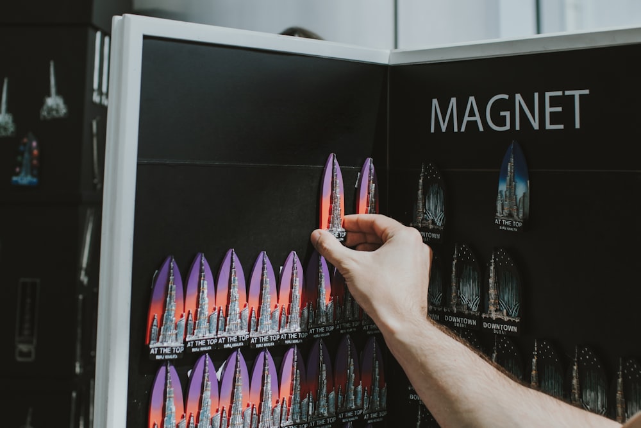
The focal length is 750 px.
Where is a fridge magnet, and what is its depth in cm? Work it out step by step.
Pixel: (166, 314)
Opposite edges: (164, 359), (170, 255)
Apparent size = √((170 - 164)² + (359 - 255)²) = 104 px
Real size ≈ 9.0 cm
Depth = focal length × real size / apparent size = 750 × 9.0 / 104 = 64.9 cm
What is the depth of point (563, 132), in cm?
67.6
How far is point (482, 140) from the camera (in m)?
0.71
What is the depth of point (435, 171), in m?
0.74
